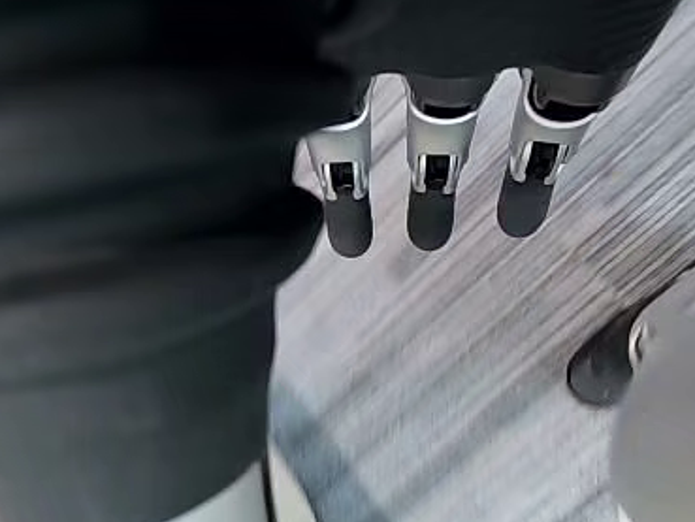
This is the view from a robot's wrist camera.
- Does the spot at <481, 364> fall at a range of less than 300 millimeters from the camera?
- No
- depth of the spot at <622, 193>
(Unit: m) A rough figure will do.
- 0.53 meters
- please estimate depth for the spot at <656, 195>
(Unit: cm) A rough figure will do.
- 52 centimeters
